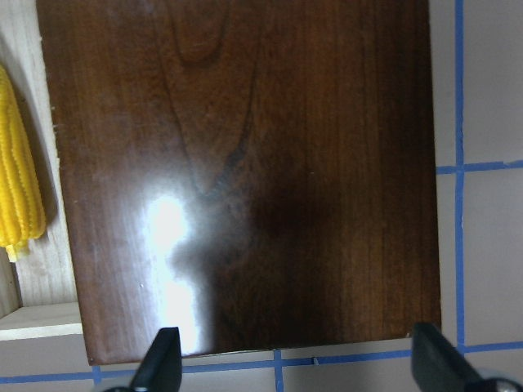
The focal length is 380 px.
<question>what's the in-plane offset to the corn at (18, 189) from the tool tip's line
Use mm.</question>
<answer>221 to the left and 46 up</answer>
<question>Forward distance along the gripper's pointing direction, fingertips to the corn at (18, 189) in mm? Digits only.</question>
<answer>164</answer>
